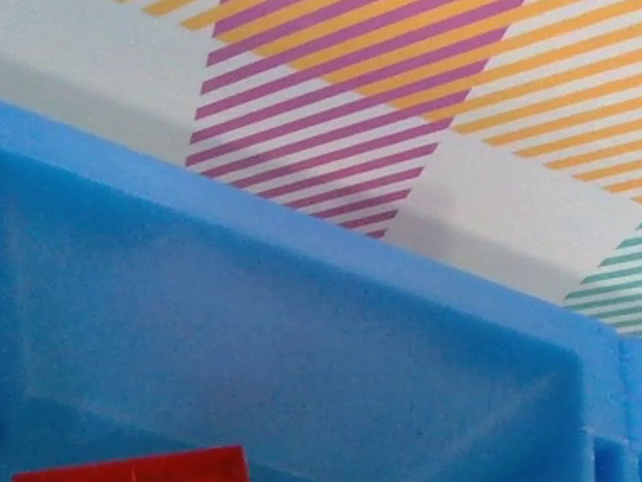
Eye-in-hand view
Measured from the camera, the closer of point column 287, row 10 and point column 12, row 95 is point column 287, row 10.
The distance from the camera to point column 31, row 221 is 145 mm.
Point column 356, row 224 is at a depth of 281 mm.
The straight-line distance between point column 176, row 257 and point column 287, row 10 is 107 mm.
